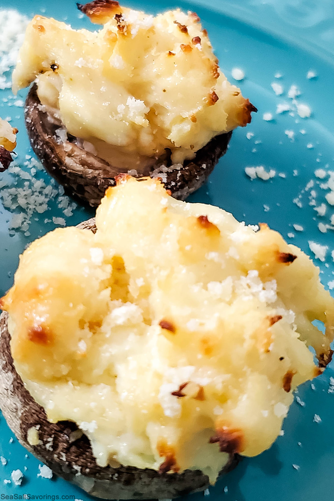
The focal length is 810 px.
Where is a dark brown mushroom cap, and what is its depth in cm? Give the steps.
Location: (98, 171)
Opposite edges: (32, 147), (206, 177)
Span in the image = √((206 − 32)² + (177 − 147)²) = 177 px
True span ≈ 3.9 cm
Distance = focal length × true span / span in the image = 810 × 3.9 / 177 = 17.8 cm
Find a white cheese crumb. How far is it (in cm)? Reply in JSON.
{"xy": [260, 172], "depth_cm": 19.5}
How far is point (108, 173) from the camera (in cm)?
17.3
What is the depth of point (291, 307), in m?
0.15
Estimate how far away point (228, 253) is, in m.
0.14
